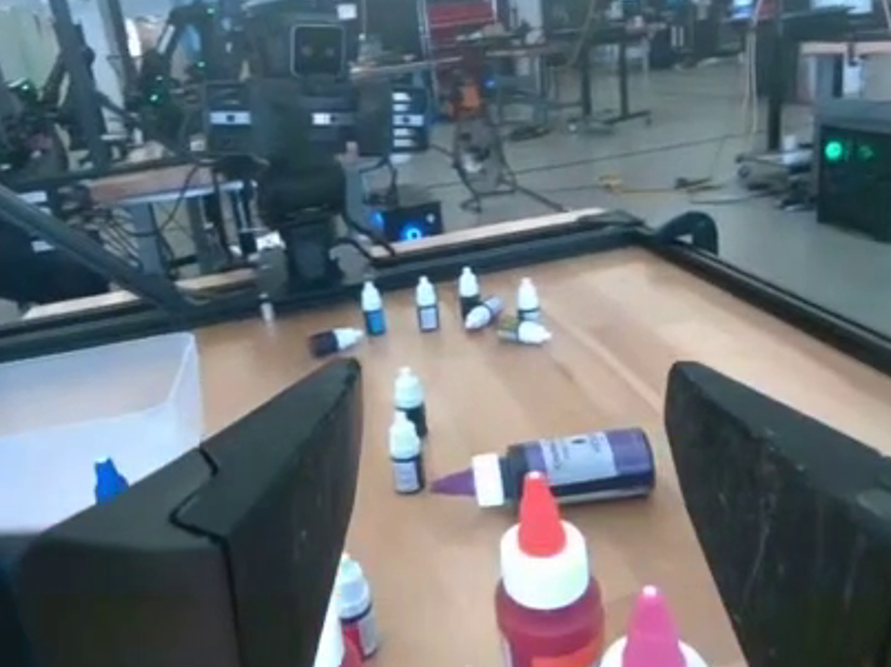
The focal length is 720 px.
Input: Q: in the gripper frame, how should the end effector translate to align with the pink bottle at [548, 592]? No need to be exact.
Output: Aligning the claw with the pink bottle at [548, 592] in the end effector's frame takes 2 centimetres to the right and 11 centimetres down.
Input: You're trying to reach the purple bottle at [597, 464]. Move left or right?
Output: To reach the purple bottle at [597, 464], the hand has to go right.
Input: What side-to-side motion aligns the claw with the tiny white bottle at [406, 446]? No need to be exact.
Output: The lateral shift required before the jaws line up with the tiny white bottle at [406, 446] is 3 centimetres to the left.
Input: Should the arm shift up or down, in the image from its camera, to be aimed at the purple bottle at [597, 464]?
Output: In the gripper's camera frame, the direction toward the purple bottle at [597, 464] is down.
